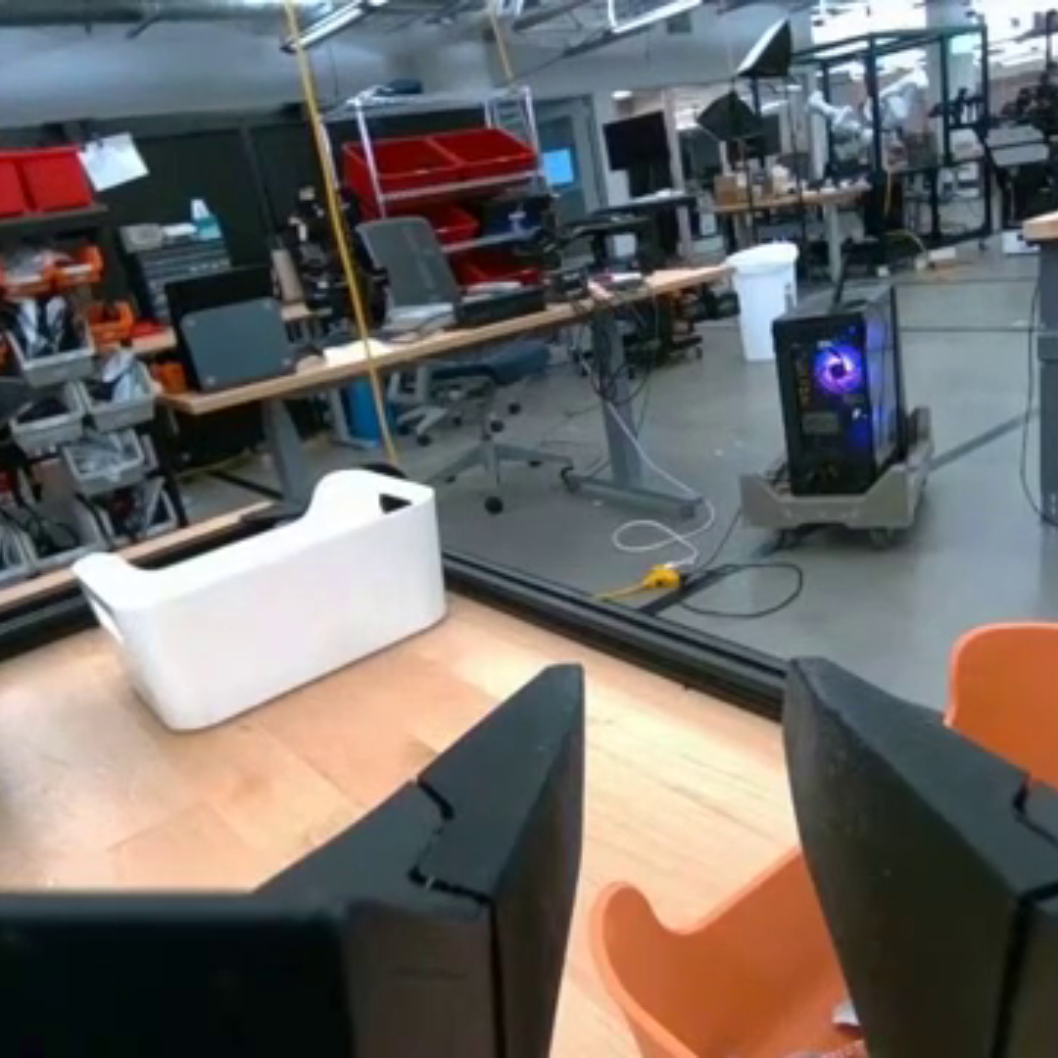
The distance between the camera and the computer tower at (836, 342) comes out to two hundred fifty-eight centimetres.
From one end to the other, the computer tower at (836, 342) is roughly fifty-four centimetres.
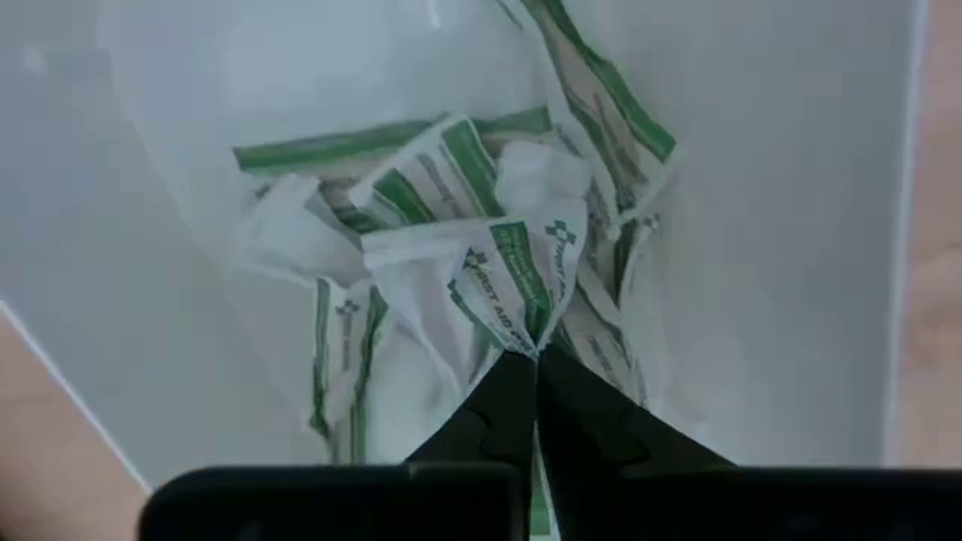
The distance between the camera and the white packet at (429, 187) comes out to twelve centimetres.
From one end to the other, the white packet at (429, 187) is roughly three centimetres.
